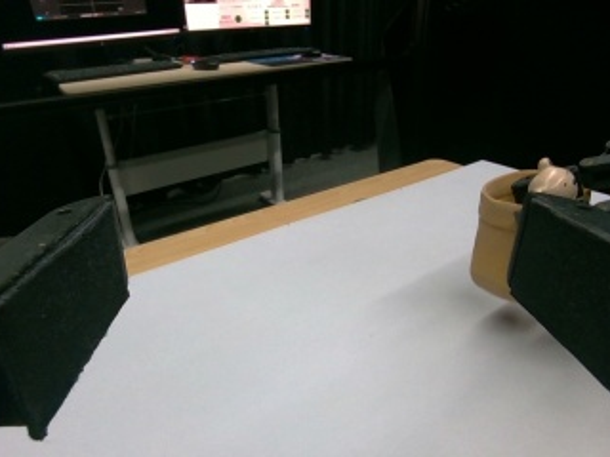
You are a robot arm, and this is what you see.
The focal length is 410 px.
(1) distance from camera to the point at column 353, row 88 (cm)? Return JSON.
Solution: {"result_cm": 265}
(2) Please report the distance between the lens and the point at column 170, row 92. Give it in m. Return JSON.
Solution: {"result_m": 1.14}
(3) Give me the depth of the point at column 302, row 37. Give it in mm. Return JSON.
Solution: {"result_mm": 2318}
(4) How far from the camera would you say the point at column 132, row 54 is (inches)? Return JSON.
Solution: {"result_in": 65}
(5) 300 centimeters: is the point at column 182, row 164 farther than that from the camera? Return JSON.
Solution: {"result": false}
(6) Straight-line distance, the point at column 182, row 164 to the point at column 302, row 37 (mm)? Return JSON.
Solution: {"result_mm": 1070}
